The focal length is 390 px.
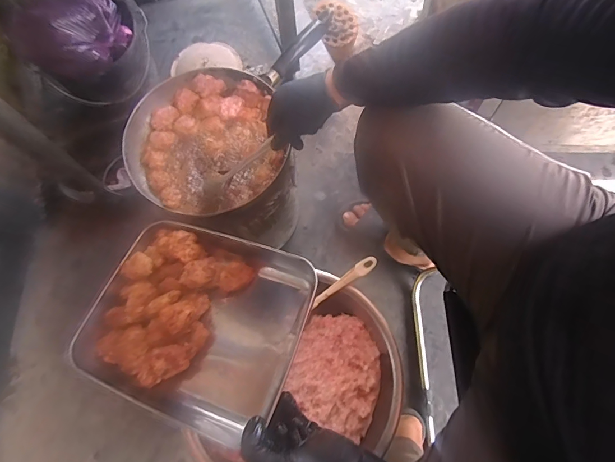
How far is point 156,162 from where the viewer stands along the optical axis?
2.268ft

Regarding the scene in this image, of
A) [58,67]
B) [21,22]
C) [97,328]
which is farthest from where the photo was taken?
[58,67]

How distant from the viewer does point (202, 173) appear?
0.68 metres

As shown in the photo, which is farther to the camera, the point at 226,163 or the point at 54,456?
the point at 54,456

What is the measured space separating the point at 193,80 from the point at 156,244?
0.36 metres

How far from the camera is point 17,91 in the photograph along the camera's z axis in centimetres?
97.3

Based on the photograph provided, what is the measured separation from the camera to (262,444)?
1.148ft

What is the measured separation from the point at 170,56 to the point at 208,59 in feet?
0.50

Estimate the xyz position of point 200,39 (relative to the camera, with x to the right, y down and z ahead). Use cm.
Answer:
(-28.8, -52.0, 104.0)

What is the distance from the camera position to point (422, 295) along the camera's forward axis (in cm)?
94.0

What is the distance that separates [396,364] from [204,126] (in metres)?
0.52

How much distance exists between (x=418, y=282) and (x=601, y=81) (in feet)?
2.23

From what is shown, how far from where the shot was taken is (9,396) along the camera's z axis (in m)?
0.81

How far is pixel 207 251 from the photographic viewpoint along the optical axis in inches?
20.40

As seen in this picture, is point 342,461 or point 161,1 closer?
point 342,461

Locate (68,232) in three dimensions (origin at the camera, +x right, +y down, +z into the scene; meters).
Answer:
(-0.558, 0.001, 0.931)

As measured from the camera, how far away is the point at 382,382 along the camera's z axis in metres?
0.59

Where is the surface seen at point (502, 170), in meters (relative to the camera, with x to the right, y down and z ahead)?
(0.239, -0.073, 0.457)

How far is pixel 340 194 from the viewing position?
40.42 inches

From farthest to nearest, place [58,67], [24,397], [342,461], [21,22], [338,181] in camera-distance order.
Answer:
[338,181] > [24,397] > [58,67] > [21,22] > [342,461]

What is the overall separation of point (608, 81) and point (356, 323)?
446mm

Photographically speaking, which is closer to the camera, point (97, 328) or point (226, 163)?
point (97, 328)

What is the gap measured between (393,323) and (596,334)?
2.122ft
